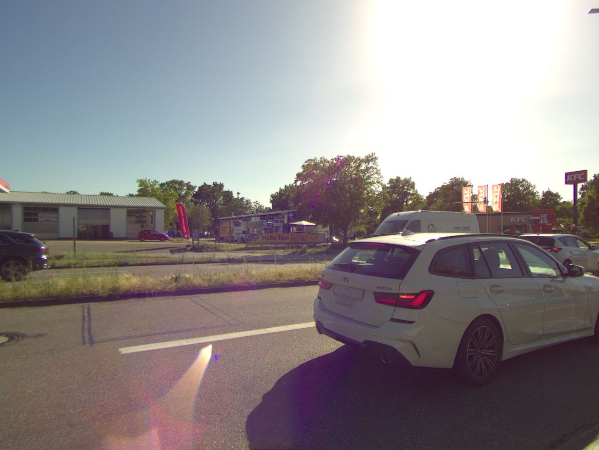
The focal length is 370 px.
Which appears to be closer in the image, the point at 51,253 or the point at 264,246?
the point at 51,253

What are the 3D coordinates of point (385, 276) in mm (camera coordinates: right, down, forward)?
(798, 457, 3420)

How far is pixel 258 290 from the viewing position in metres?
8.86

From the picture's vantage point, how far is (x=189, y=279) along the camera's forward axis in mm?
8780

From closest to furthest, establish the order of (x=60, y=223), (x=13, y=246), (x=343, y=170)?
(x=13, y=246), (x=343, y=170), (x=60, y=223)

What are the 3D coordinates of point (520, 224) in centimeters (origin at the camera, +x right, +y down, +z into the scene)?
(4358, -20, 7336)

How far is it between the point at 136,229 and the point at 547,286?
55.6 metres

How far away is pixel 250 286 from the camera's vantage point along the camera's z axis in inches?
363

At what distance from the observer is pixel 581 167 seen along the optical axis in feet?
258

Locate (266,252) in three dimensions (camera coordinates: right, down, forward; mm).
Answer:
(-2433, 1993, 27442)

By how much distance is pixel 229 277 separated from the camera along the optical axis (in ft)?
30.4

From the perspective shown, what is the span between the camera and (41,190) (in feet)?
179

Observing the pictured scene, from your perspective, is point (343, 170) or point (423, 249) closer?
point (423, 249)

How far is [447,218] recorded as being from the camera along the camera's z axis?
58.1 ft

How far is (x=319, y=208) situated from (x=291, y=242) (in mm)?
5648

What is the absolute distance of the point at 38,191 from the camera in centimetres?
5333

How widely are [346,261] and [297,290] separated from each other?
5.00 m

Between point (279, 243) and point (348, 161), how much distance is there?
32.0 ft

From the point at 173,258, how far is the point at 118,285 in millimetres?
13104

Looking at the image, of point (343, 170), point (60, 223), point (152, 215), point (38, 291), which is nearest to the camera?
point (38, 291)

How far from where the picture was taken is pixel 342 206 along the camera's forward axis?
32543 millimetres

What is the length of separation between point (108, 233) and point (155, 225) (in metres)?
6.24
